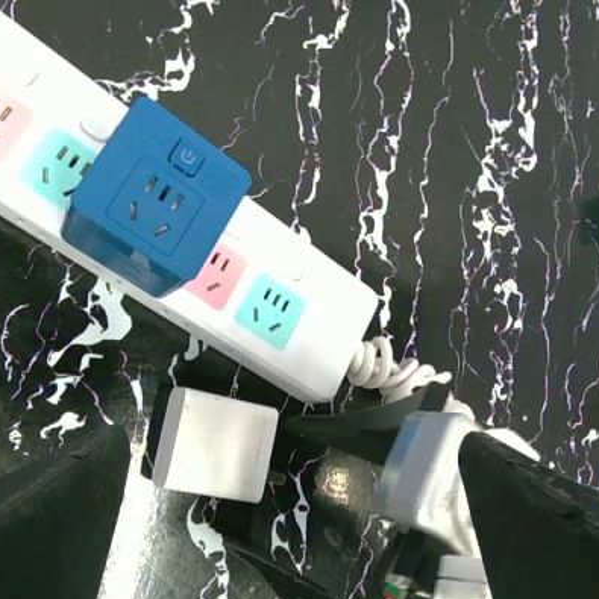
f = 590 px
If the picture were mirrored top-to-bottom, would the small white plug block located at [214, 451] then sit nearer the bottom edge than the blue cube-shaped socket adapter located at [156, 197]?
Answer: no
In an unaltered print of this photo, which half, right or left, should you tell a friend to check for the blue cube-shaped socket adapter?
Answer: left
